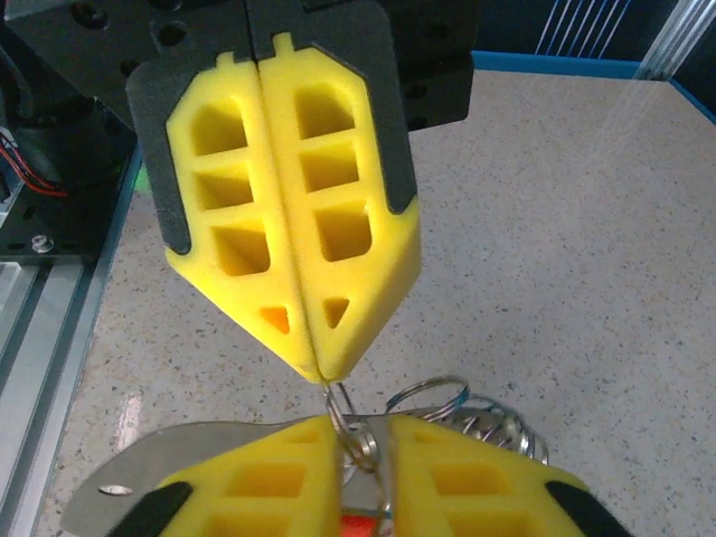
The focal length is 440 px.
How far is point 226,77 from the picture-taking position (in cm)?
8.5

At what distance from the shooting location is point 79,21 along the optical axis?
9.2 centimetres

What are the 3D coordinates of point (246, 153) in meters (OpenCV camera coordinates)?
(-0.022, -0.023, 0.085)

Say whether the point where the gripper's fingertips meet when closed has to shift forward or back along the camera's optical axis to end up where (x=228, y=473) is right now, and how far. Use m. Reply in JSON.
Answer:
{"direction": "back", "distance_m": 0.027}

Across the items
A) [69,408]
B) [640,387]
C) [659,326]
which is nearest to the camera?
[69,408]

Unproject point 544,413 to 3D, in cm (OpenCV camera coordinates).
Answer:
(12.4, 9.4, 29.1)

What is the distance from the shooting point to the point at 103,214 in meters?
0.34

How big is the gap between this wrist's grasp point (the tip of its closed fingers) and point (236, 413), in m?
0.20

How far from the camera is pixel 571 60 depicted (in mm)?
671

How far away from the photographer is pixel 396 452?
72 millimetres

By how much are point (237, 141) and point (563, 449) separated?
28.0cm

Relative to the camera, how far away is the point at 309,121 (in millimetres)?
88

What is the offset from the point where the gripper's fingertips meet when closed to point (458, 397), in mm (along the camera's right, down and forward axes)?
(61, 44, 184)

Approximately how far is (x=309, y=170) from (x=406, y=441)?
0.05 meters

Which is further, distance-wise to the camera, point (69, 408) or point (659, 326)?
point (659, 326)

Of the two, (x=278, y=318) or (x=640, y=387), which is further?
(x=640, y=387)

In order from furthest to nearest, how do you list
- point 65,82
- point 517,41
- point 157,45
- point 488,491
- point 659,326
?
point 517,41, point 659,326, point 65,82, point 157,45, point 488,491

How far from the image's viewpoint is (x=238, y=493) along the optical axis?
0.06 m

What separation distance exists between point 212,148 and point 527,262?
33.8cm

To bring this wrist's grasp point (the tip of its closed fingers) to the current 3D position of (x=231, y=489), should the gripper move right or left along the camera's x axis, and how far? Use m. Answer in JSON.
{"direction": "left", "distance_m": 0.020}

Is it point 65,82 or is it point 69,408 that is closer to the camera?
point 69,408

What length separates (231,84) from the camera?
85 millimetres

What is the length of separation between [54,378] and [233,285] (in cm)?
25.0

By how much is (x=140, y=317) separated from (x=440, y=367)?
0.688ft

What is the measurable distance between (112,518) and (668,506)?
316 millimetres

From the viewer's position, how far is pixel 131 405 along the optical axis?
262 millimetres

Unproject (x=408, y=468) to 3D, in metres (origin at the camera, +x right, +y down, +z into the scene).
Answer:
(0.008, 0.030, 0.067)
